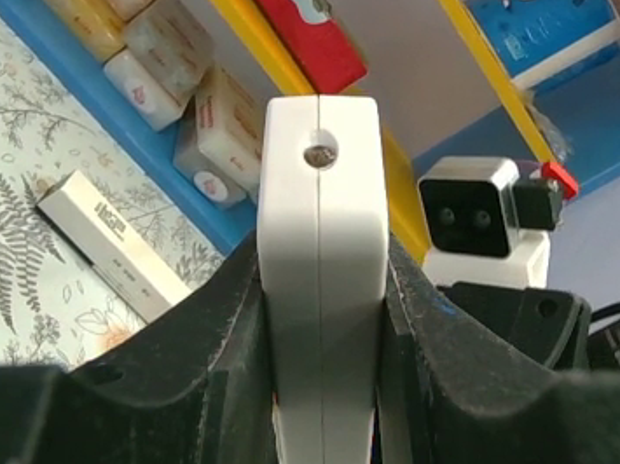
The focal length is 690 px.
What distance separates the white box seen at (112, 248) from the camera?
42.8 cm
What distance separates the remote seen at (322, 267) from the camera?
10.2 cm
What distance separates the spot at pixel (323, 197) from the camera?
10.0 cm
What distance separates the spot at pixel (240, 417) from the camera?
8.7 cm
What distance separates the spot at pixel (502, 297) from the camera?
28.0 cm
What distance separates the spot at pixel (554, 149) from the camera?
54.1 cm
